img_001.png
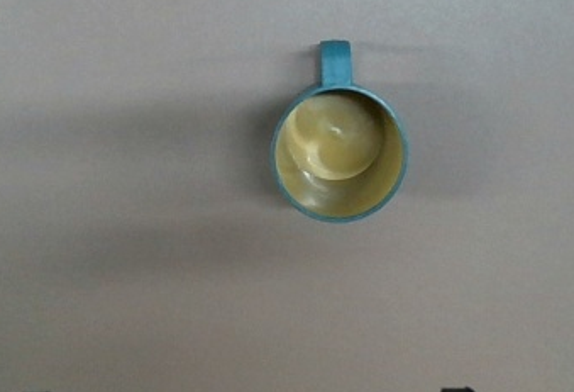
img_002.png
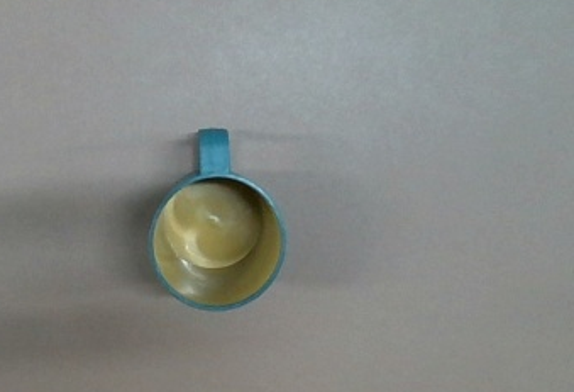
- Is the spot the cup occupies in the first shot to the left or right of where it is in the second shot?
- Right
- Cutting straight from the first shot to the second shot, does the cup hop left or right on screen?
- Left
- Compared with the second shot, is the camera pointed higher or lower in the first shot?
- Lower
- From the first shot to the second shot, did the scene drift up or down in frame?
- Down
